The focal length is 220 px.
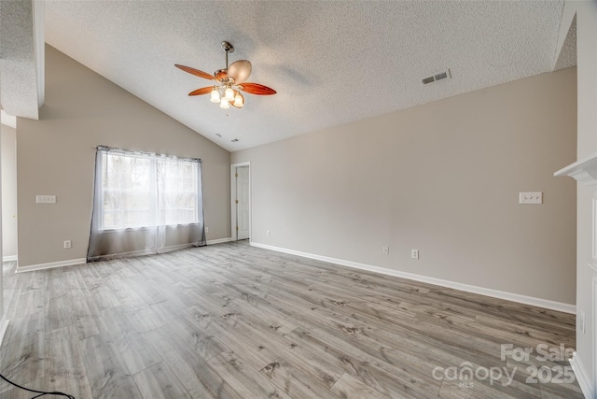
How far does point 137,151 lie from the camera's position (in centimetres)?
459

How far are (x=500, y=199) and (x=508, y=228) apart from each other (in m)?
0.33

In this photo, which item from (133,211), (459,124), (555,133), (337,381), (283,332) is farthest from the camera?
(133,211)

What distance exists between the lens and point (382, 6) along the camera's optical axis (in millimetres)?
2078

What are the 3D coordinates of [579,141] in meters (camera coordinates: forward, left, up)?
(1.47, -1.87, 0.38)

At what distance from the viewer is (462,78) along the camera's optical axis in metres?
2.57

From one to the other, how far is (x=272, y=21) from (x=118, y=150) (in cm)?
391

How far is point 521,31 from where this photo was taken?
2031mm

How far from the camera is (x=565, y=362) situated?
154 cm

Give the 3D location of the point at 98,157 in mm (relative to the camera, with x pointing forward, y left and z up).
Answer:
(4133, 3731, 783)

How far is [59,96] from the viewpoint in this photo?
3816 millimetres

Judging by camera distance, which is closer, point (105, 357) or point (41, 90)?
point (105, 357)

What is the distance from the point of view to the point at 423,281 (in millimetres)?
3043

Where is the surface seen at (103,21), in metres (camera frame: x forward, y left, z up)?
(3.04, 2.68, 2.43)

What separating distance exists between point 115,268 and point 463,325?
4926 mm

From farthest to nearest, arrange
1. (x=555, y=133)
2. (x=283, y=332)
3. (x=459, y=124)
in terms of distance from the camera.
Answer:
(x=459, y=124), (x=555, y=133), (x=283, y=332)

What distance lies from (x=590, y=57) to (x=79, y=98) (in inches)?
251

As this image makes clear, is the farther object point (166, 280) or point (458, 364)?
point (166, 280)

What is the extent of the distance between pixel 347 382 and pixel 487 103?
3.23 metres

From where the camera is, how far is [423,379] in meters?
1.41

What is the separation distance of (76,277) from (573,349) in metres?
5.65

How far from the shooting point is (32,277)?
129 inches

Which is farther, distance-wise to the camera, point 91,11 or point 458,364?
point 91,11
